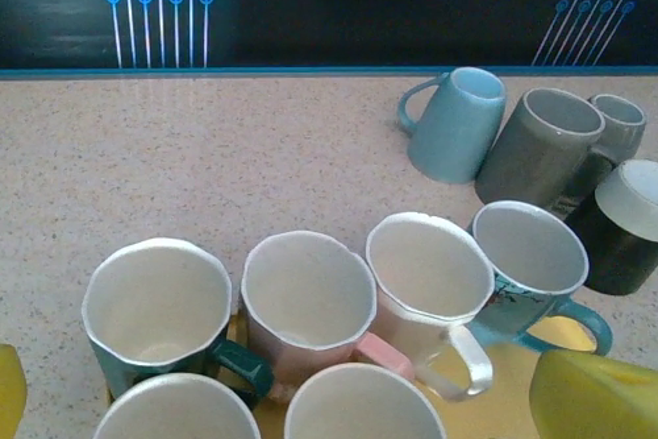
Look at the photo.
Along the tool's pointing axis, how far past the tip is the dark green mug at x=159, y=305? In cm, please.
19.5 cm

Could you work out how far sideways the hand must move to line up with the dark green mug at x=159, y=305? In cm, please.
left by 7.6 cm

